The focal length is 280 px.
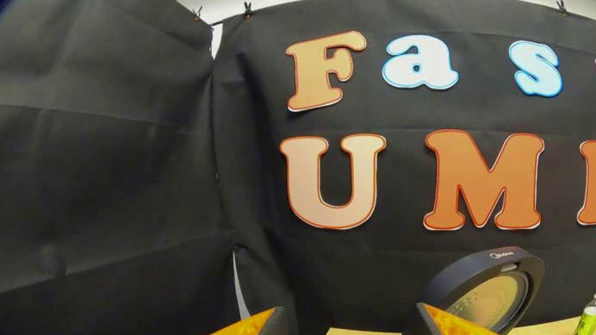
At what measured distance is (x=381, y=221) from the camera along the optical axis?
2.445ft

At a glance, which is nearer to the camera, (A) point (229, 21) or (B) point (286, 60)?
(B) point (286, 60)

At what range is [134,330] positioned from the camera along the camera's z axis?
1.618 feet

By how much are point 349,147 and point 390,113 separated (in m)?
0.170

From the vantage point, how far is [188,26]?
35.63 inches

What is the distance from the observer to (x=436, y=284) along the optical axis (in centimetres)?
26.5

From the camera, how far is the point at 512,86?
2.028ft

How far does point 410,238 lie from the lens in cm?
70.5

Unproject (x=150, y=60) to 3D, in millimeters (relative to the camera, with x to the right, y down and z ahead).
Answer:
(-482, -388, 728)

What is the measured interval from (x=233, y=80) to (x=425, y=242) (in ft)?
3.087

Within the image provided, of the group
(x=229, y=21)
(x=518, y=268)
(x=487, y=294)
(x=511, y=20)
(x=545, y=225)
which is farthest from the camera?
(x=229, y=21)

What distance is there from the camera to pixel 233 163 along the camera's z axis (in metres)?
0.986

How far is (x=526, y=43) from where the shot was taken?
60.0 centimetres

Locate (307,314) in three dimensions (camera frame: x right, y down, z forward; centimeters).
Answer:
(1.4, 64.8, 93.4)

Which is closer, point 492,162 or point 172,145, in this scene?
point 492,162

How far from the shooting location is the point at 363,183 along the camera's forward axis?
0.772 m

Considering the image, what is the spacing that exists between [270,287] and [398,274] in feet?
1.675

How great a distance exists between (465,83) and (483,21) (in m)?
0.328

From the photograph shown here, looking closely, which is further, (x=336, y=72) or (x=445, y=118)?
(x=336, y=72)

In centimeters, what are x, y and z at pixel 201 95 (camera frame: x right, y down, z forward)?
(-37.0, -31.2, 97.3)

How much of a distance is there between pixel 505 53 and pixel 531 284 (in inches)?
31.57

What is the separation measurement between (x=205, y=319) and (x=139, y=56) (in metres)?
0.946

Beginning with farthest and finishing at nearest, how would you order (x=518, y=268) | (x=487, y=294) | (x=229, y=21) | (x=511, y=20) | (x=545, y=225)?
(x=229, y=21) → (x=511, y=20) → (x=545, y=225) → (x=487, y=294) → (x=518, y=268)
